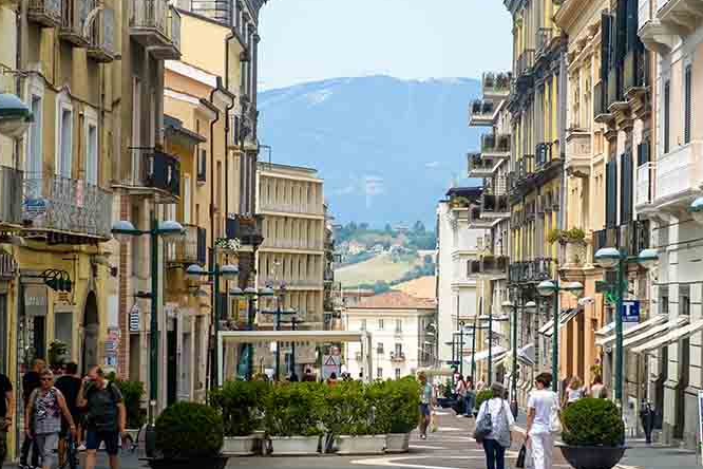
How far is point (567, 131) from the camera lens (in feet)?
237

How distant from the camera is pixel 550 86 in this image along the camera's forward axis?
259 feet

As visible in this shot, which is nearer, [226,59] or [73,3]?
[73,3]

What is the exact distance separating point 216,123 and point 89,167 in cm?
2924

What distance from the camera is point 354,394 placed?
133 ft

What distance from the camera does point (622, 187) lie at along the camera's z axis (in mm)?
57034

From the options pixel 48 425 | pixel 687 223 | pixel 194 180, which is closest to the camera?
pixel 48 425

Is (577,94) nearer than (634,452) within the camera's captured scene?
No

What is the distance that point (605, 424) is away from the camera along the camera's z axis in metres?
33.5

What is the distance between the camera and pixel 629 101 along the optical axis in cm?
5408

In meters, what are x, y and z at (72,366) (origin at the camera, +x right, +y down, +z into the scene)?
(-4.22, 1.99, 32.66)

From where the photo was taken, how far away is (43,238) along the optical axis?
39.1m

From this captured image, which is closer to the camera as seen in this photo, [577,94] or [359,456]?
[359,456]

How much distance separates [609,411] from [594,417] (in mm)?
438

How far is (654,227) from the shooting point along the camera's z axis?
161 ft

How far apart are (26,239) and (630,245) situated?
2073 cm

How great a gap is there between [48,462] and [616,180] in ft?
107

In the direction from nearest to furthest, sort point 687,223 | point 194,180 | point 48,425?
point 48,425 → point 687,223 → point 194,180

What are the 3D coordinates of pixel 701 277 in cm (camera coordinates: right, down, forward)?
(697, 85, 4271)

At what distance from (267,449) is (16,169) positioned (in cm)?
764

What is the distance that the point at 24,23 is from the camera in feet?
123

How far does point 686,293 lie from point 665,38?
562 centimetres

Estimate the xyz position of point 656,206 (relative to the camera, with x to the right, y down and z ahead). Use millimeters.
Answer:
(6512, -599, 45890)
